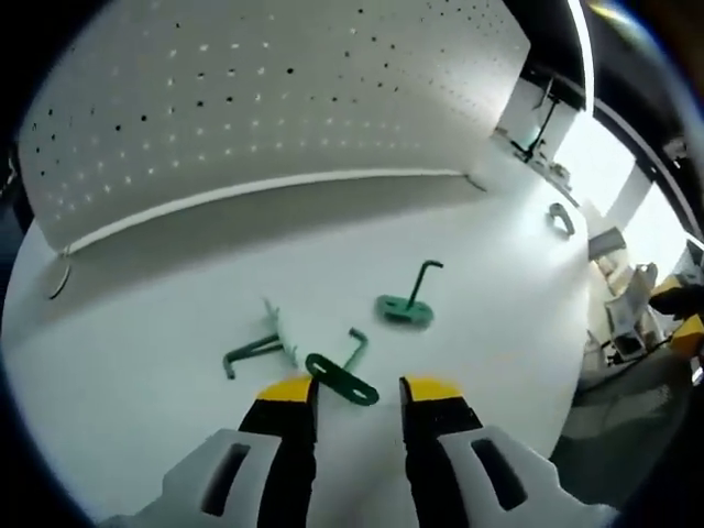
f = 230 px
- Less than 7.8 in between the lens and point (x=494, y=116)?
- Nope
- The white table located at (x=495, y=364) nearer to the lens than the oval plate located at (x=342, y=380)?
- Nope
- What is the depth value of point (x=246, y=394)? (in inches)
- 4.2 in
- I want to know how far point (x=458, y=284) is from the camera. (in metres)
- 0.207 m
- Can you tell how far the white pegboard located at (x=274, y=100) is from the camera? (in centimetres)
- 15.9 cm
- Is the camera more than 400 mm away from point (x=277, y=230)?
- Nope
